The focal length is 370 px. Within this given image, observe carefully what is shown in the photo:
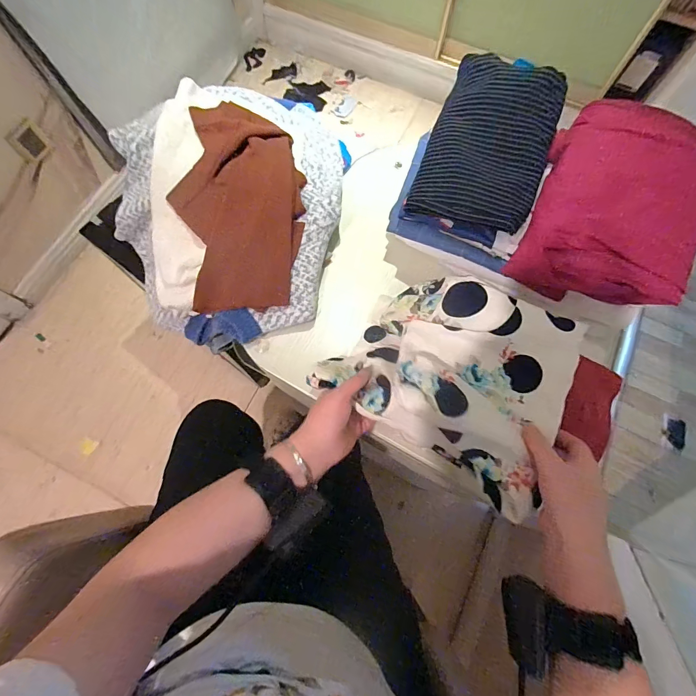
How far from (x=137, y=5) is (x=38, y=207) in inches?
25.50

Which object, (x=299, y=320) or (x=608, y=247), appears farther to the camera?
(x=299, y=320)

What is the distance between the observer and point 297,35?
1.520 meters

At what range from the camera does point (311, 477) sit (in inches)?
16.16

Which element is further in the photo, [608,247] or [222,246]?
[222,246]

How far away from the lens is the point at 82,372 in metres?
1.140

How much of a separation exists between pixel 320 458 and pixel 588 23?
1448 mm

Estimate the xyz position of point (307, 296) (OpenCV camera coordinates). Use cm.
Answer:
(-6.4, -8.1, 57.9)

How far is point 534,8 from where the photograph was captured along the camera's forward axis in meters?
1.091

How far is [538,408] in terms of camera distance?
419 mm

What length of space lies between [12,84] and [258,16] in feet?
3.158

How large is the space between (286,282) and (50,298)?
1.069m

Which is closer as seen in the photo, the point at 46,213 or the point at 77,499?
the point at 77,499

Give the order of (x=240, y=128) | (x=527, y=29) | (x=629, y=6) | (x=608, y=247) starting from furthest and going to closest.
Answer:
(x=527, y=29) → (x=629, y=6) → (x=240, y=128) → (x=608, y=247)

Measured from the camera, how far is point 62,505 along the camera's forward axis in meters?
1.022

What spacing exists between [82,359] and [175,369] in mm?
293

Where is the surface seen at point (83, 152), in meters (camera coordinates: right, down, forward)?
(-0.839, -0.618, 1.164)

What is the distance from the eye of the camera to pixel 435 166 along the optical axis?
50.4 centimetres

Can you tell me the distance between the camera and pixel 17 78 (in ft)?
2.943

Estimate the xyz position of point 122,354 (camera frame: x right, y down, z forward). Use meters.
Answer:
(-0.709, 0.021, 1.154)

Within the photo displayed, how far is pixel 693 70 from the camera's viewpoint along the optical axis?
3.416ft

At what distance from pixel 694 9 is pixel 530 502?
1.404 meters

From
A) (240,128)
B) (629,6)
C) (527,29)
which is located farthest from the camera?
(527,29)
